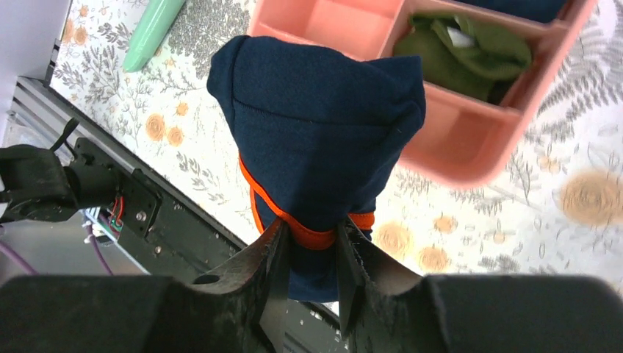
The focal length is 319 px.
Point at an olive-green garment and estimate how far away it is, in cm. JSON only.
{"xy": [470, 55], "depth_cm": 23.4}
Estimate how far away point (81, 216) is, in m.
0.53
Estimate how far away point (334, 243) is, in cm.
13.2
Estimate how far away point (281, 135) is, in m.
0.11
